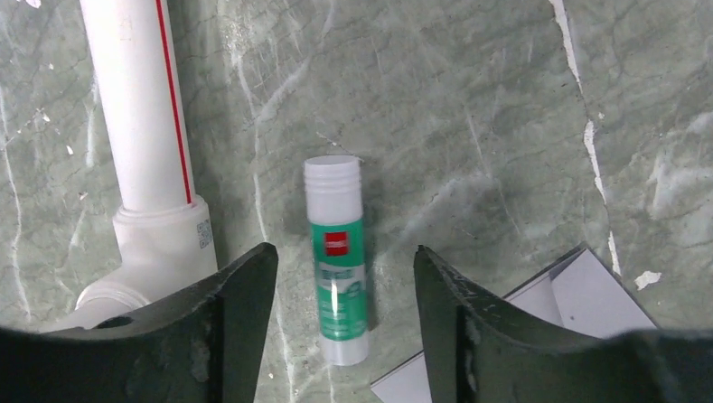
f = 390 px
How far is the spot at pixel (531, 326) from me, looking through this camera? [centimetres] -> 7.3 centimeters
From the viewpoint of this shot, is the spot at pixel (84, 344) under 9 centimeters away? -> yes
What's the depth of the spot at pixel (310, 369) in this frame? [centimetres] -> 18.2 centimeters
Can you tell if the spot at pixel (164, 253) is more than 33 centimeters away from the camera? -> no
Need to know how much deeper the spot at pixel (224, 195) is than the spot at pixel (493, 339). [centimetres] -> 10.0 centimeters
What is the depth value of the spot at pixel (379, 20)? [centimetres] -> 13.2 centimeters
